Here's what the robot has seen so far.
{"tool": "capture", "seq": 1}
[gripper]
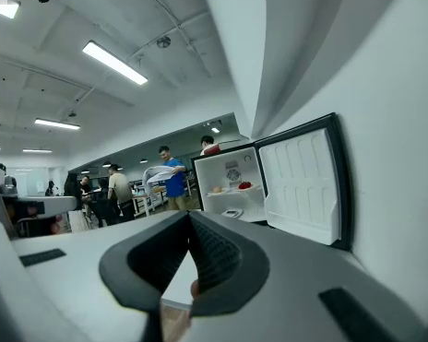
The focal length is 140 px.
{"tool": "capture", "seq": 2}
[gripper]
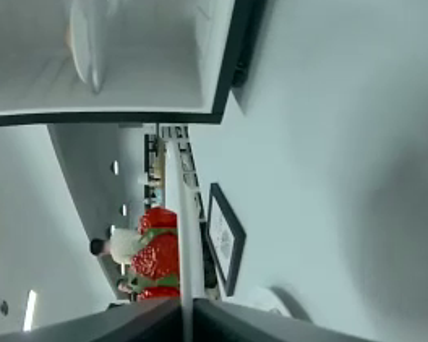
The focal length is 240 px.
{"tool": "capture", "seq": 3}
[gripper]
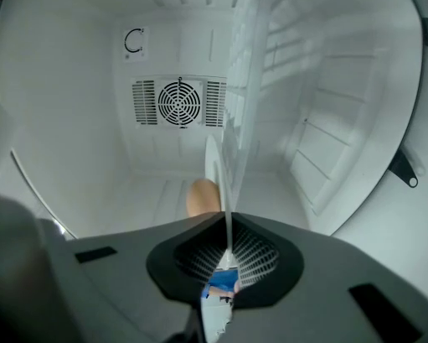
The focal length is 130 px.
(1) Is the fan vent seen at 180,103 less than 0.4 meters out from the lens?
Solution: Yes.
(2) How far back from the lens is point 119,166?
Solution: 0.25 meters.
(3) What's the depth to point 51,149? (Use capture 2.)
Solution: 2.69 meters.
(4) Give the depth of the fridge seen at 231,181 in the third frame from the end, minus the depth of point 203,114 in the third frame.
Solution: 0.79 meters.
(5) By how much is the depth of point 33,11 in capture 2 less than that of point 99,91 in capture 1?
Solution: 1.86 meters.
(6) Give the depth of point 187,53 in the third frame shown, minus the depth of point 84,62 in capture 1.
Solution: -1.11 meters.
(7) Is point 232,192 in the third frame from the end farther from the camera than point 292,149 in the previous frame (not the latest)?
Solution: Yes.
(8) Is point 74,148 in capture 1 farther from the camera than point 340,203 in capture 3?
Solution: Yes.
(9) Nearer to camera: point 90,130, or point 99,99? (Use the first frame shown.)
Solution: Point 99,99.
